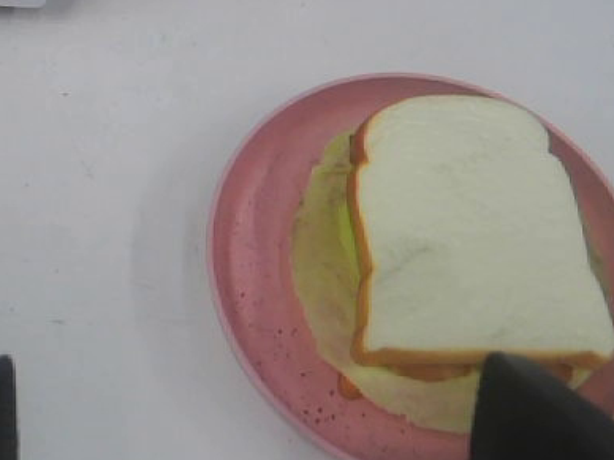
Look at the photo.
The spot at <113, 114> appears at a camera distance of 42 cm.
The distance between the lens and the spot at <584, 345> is 34 cm.
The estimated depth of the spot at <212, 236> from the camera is 37 cm.
